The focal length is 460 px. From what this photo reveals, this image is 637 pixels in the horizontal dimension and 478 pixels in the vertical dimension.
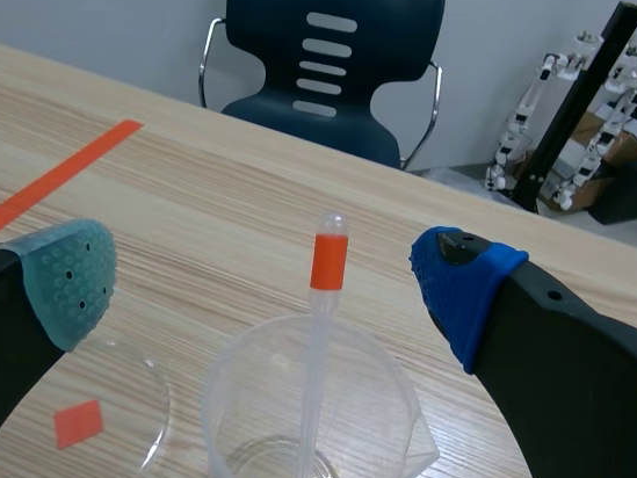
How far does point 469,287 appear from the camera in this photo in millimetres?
103

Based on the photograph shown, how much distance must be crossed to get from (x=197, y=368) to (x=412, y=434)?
14.4 centimetres

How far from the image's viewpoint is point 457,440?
258 millimetres

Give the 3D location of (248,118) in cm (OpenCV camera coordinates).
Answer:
(-16.1, -27.8, 104.4)

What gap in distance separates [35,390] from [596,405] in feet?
0.84

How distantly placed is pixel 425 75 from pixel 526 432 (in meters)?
1.41

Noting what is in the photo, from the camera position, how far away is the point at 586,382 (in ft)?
0.24

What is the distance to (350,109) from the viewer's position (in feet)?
3.67

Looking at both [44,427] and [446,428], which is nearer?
[44,427]

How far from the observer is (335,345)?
7.28 inches

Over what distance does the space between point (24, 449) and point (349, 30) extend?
98.5cm

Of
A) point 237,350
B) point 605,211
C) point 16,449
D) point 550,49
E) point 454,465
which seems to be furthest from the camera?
point 605,211

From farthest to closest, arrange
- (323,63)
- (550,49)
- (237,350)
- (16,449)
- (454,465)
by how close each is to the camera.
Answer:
(550,49) > (323,63) > (454,465) > (16,449) > (237,350)

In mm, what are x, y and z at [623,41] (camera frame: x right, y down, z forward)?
(870, -565, 1289)

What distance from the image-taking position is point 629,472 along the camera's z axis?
6.7cm

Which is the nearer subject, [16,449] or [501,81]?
[16,449]

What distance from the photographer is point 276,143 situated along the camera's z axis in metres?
0.45

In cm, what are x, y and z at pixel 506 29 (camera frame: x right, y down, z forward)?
(56.5, -63.1, 135.6)

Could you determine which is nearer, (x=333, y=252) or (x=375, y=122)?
(x=333, y=252)

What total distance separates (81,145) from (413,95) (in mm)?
1190

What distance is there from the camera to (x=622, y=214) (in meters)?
1.80

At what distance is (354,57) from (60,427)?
96.6cm

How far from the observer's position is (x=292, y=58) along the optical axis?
1034 millimetres
